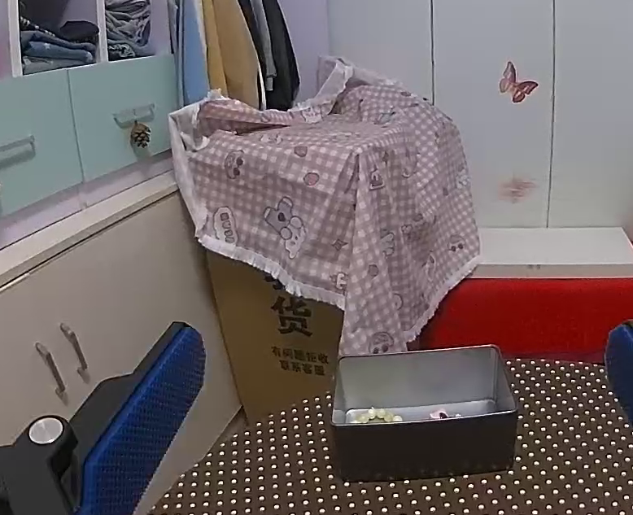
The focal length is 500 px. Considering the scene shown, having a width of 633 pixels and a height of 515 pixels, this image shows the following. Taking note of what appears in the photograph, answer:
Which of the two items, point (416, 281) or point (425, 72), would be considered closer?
point (416, 281)

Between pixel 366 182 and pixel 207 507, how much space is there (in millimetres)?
715

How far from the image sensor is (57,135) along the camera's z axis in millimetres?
899

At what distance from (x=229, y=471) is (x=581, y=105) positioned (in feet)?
4.938

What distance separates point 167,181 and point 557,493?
103.1 cm

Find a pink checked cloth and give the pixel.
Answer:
[342,186]

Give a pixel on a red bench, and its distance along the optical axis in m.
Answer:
(554,312), 1.348 m

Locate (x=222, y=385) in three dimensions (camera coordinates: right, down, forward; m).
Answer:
(-0.266, 0.354, 1.353)

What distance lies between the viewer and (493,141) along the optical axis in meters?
1.558

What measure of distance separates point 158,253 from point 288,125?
50.7 centimetres

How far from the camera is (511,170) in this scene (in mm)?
1576

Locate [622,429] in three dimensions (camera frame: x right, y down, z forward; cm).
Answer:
(26.1, 16.5, 37.3)

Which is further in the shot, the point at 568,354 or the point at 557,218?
the point at 557,218

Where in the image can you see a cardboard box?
[285, 341]

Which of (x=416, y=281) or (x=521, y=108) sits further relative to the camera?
(x=521, y=108)

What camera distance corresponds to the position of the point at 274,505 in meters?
0.378

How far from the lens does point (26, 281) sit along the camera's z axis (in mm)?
761

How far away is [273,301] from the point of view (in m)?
1.205

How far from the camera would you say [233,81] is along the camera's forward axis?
129.7 centimetres

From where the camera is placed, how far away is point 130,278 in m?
1.005

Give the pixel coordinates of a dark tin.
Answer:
[424,414]
